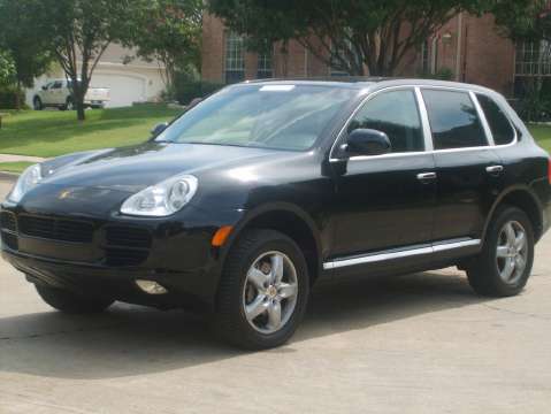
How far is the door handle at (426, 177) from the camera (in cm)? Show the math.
Endpoints: (416, 178), (436, 175)
True span ≈ 14.6 cm
Span in the image = √((436 − 416)² + (178 − 175)²) = 20 px
Focal length ≈ 1140 px
Depth = focal length × true span ÷ span in the image = 1140 × 14.6 ÷ 20 = 832.2 cm
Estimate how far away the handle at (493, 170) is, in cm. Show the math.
Endpoints: (485, 170), (503, 169)
True span ≈ 13.8 cm
Span in the image = √((503 − 485)² + (170 − 169)²) = 18 px
Depth = focal length × true span ÷ span in the image = 1140 × 13.8 ÷ 18 = 874.0 cm
